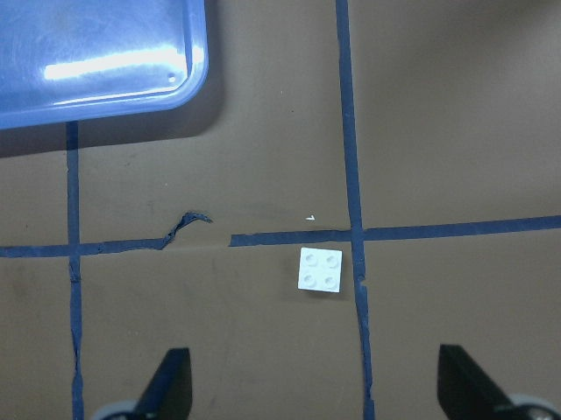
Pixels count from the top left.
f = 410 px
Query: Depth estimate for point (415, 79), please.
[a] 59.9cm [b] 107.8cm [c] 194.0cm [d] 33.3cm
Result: [d] 33.3cm
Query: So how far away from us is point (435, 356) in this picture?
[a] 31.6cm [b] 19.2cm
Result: [a] 31.6cm
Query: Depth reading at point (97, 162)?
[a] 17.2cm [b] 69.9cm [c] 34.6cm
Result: [c] 34.6cm
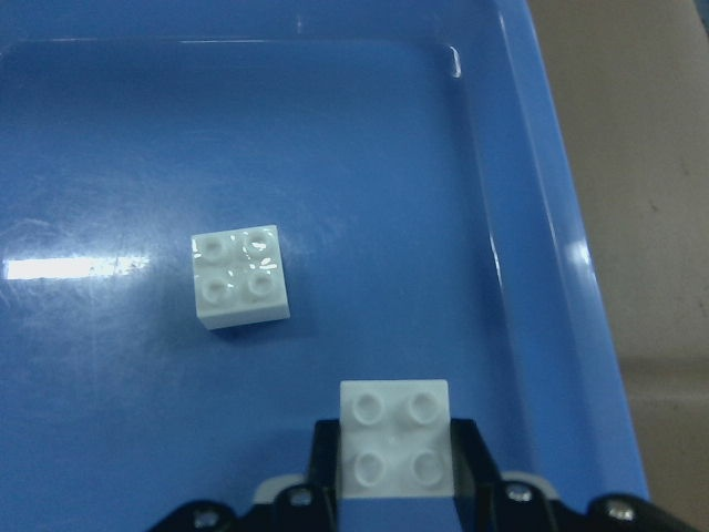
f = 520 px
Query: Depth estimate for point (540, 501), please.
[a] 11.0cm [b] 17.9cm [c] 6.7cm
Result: [a] 11.0cm
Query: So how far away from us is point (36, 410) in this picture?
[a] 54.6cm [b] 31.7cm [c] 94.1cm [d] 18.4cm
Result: [d] 18.4cm
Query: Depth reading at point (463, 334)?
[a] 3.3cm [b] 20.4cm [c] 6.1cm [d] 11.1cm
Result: [b] 20.4cm
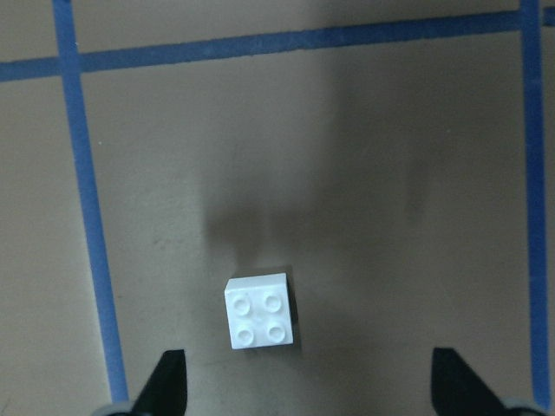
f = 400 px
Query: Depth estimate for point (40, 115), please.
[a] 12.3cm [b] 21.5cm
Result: [b] 21.5cm
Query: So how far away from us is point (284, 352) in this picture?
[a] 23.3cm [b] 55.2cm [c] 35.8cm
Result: [a] 23.3cm
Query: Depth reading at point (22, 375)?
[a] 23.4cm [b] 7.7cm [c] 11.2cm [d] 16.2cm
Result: [a] 23.4cm
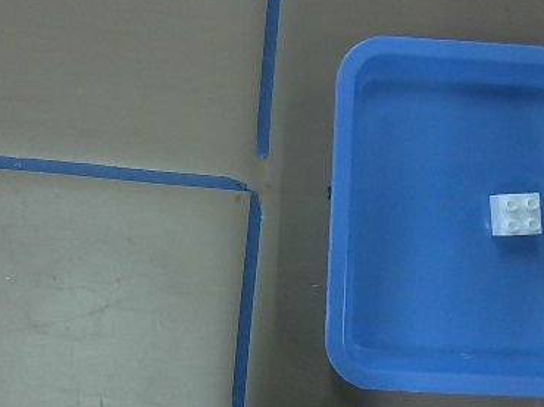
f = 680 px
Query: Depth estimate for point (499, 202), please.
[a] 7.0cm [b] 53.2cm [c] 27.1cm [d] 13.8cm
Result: [b] 53.2cm
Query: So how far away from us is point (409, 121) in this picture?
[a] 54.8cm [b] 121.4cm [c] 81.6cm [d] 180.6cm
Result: [a] 54.8cm
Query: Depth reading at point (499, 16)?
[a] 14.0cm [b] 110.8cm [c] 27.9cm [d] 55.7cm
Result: [d] 55.7cm
